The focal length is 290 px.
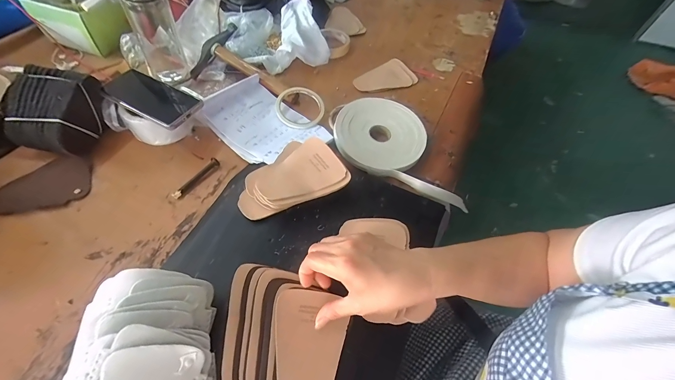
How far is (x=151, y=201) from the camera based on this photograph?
0.439 meters

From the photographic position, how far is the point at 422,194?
0.468m

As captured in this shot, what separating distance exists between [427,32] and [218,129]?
0.587m

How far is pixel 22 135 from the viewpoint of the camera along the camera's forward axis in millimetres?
441

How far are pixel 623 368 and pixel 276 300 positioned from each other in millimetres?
290

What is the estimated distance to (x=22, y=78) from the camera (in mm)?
444

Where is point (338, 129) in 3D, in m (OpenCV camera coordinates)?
(0.002, -0.104, 0.497)

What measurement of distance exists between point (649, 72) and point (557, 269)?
2.448 meters

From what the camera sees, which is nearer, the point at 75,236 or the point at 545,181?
the point at 75,236

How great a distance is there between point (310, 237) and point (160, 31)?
448mm

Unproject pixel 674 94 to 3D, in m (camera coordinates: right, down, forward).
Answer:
(1.997, -0.568, 1.707)

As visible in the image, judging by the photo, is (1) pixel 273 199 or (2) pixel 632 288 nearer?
(2) pixel 632 288

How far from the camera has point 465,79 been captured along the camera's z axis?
2.096 feet

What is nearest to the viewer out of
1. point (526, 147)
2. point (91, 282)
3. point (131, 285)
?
point (131, 285)

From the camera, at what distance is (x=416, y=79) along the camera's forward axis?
2.057 ft

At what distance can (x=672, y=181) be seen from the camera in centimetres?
144.5

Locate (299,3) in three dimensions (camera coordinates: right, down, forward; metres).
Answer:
(-0.081, -0.395, 0.610)

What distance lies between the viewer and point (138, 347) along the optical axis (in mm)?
263

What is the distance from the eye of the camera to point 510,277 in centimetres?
33.1

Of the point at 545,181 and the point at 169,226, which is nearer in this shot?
the point at 169,226

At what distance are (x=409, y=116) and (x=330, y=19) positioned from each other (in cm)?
42.2

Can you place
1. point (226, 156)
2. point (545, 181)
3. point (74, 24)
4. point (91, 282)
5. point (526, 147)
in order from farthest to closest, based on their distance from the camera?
point (526, 147) → point (545, 181) → point (74, 24) → point (226, 156) → point (91, 282)

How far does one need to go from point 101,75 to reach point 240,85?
13.79 inches
